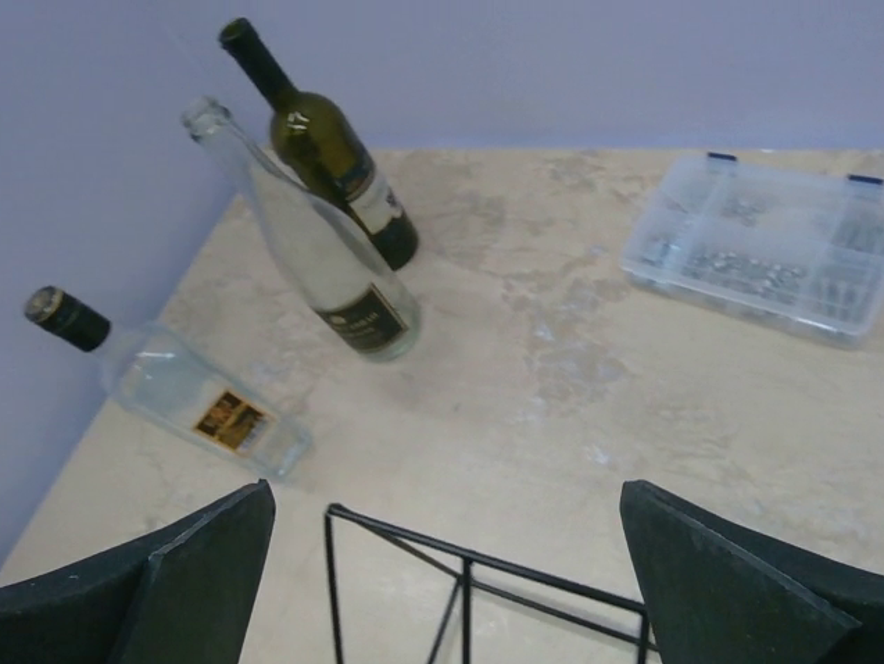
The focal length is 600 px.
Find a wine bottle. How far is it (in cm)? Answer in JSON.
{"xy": [317, 145], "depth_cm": 54.4}
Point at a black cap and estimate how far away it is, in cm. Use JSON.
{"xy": [58, 313], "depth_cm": 40.0}
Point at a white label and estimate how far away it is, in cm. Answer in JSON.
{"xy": [378, 207], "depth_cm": 61.8}
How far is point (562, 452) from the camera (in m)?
0.513
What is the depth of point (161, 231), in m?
0.833
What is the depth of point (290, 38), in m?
0.723
